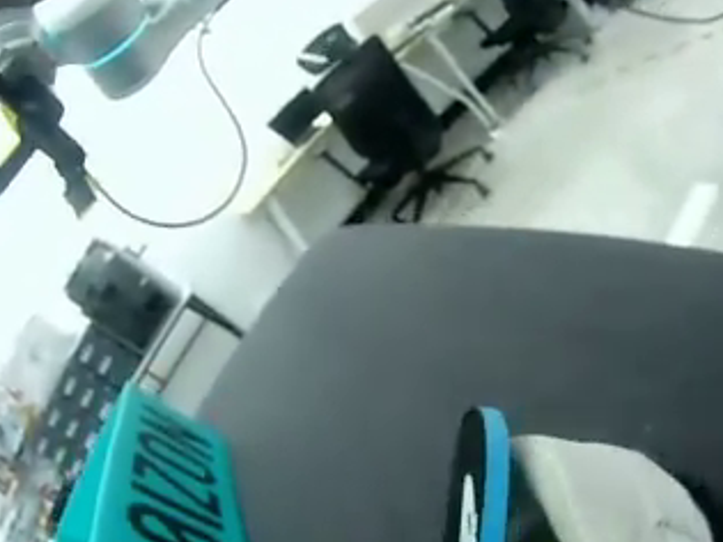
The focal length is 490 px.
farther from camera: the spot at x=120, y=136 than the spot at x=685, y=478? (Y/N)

Y

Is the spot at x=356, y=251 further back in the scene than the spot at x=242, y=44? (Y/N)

N

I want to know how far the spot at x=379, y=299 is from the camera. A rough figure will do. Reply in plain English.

52 cm from the camera.

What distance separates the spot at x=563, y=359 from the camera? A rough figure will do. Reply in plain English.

The depth is 27 cm.

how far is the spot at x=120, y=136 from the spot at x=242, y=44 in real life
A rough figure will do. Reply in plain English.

Roughly 93 cm in a straight line.

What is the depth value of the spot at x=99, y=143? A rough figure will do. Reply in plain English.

Estimated at 262 cm.

